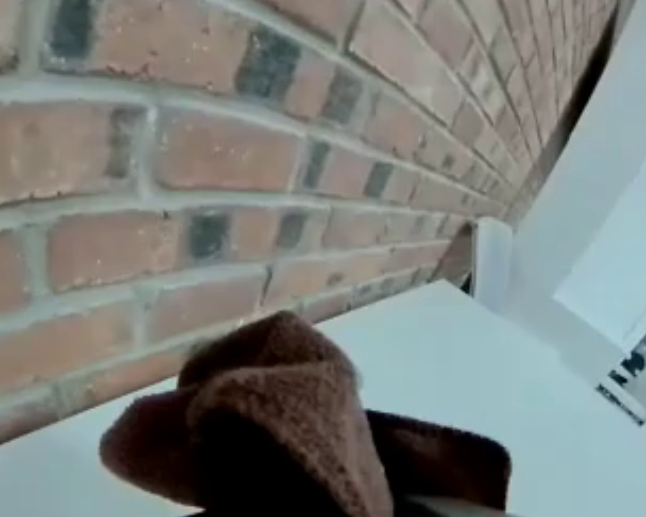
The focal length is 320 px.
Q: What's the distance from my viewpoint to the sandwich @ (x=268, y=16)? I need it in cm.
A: I can't find the sandwich in this picture.
Q: So how far away from us is the cloth @ (x=287, y=439) in this picture? I need it in cm.
A: 5.9 centimeters.
Q: between the spot at pixel (x=311, y=162) and the spot at pixel (x=162, y=247) which is further from camera
A: The spot at pixel (x=311, y=162).
